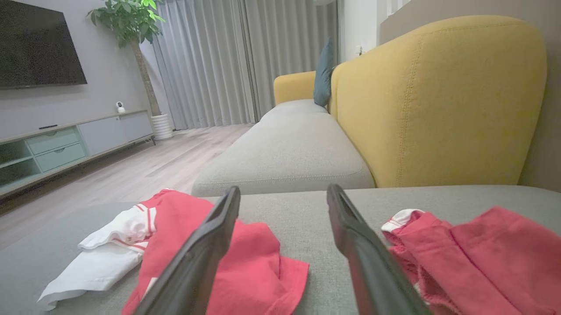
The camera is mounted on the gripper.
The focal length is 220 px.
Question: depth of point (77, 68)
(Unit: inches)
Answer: 89 inches.

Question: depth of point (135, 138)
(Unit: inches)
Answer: 107 inches.

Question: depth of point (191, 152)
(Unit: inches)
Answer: 96 inches.

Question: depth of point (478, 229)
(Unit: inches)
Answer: 7 inches.

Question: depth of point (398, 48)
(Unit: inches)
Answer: 20 inches.

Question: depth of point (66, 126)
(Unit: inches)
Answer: 75 inches.

